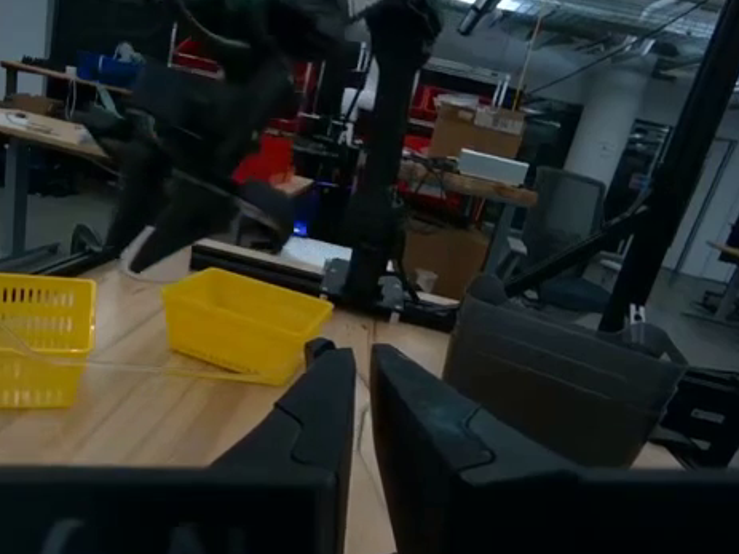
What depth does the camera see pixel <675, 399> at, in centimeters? 74.9 centimeters or so.
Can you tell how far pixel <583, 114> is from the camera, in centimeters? Depth: 456.5 centimeters.
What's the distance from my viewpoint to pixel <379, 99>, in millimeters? It's roughly 665 millimeters from the lens.
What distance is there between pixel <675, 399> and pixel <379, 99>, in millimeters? My estimate is 578 millimeters.
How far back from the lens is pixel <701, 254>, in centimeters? About 484.1 centimeters.
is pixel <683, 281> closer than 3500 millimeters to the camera no
